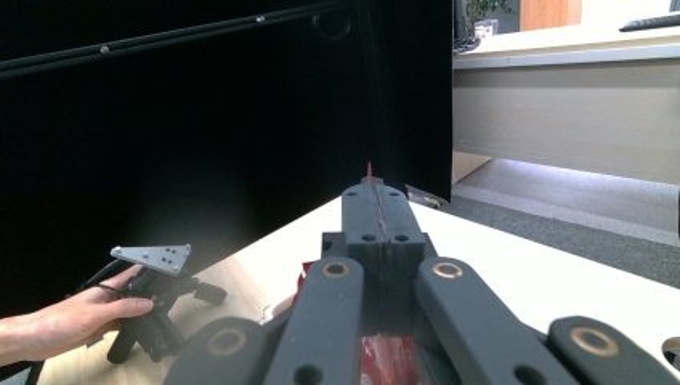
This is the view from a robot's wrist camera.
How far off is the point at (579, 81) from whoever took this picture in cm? 132.1
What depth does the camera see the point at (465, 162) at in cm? 218.0
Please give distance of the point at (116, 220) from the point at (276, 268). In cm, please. 87.5
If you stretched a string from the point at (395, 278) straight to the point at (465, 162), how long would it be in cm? 224.7
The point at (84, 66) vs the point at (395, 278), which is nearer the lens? point at (395, 278)
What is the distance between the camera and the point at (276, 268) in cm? 56.1
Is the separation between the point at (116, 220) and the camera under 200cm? Yes.
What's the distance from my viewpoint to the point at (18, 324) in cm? 35.3
